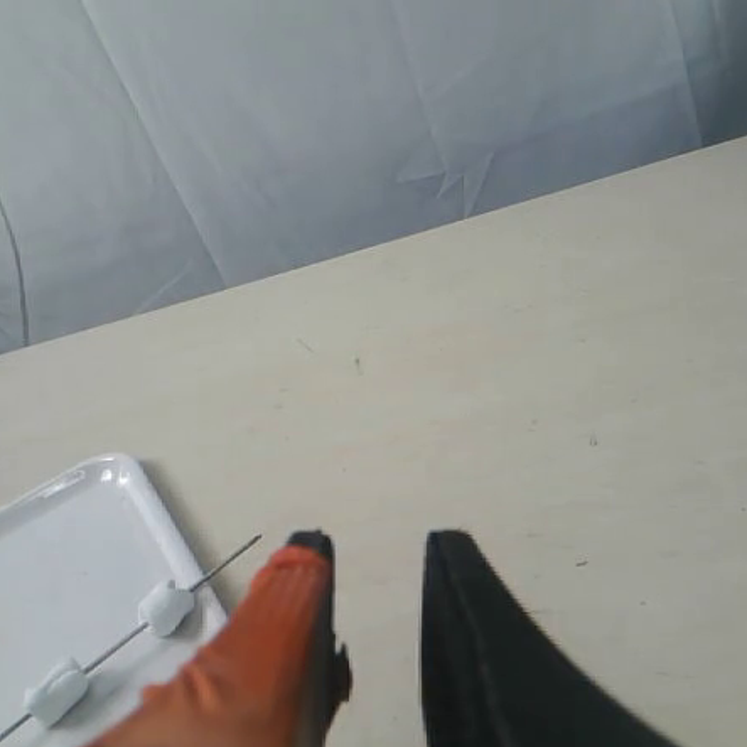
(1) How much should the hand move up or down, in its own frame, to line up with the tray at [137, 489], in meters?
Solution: down 0.160 m
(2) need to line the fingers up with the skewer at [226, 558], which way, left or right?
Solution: left
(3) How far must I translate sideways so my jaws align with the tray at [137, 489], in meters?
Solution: left 0.137 m
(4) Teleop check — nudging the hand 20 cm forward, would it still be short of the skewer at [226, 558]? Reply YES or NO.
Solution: YES
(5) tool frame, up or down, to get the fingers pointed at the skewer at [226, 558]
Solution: down
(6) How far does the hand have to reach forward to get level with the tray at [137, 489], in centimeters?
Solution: 32.4 cm
